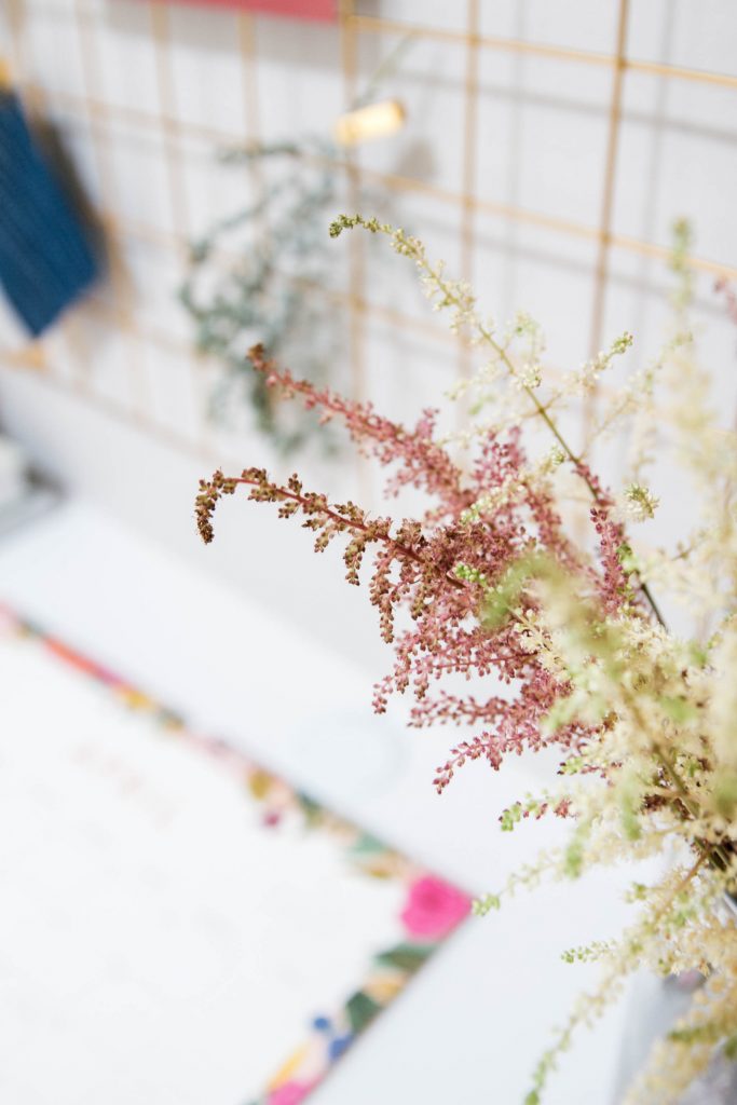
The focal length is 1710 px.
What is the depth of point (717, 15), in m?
0.543
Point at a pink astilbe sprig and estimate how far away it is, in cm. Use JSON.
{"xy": [435, 570], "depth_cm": 41.2}
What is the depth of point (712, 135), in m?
0.560
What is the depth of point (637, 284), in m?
0.607
